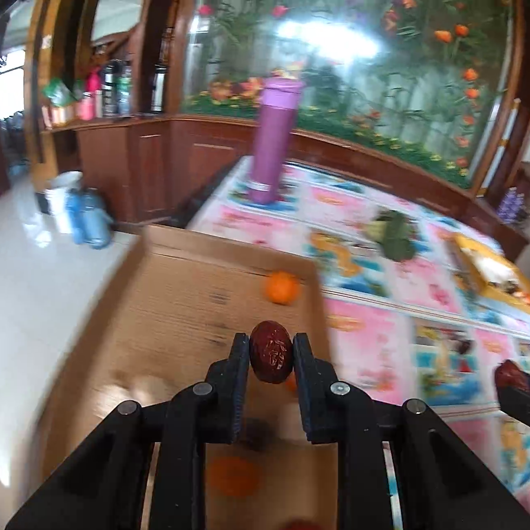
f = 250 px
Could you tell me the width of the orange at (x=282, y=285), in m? 0.034 meters
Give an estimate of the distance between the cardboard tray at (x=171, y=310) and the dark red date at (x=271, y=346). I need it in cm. 14.7 centimeters
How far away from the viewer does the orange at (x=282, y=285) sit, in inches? 10.0 inches
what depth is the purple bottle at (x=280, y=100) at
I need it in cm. 30.5 centimeters
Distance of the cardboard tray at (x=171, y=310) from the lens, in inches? 9.0 inches
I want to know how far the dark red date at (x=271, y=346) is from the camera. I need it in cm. 11.9 centimeters
